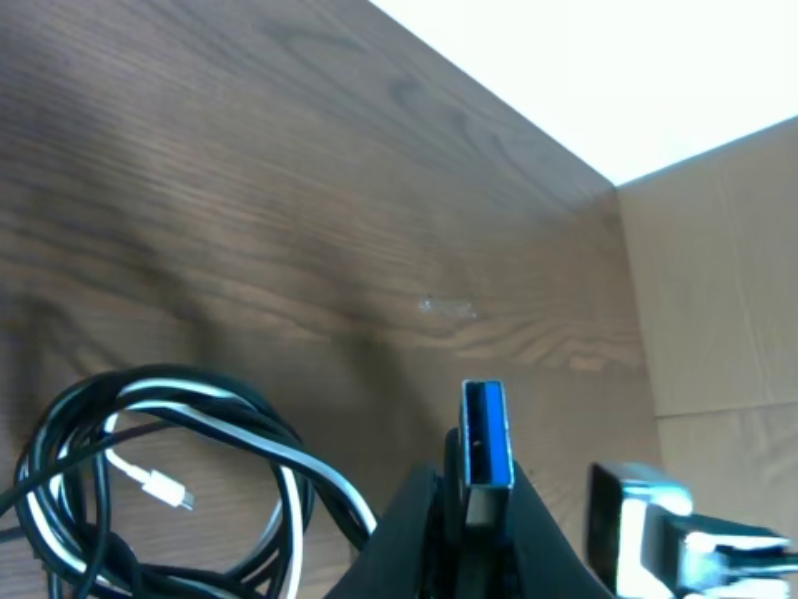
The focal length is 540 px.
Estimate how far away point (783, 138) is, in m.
0.83
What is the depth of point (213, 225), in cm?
34.7
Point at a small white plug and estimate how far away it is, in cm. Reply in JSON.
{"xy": [162, 488], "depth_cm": 28.2}
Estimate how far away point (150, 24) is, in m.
0.34
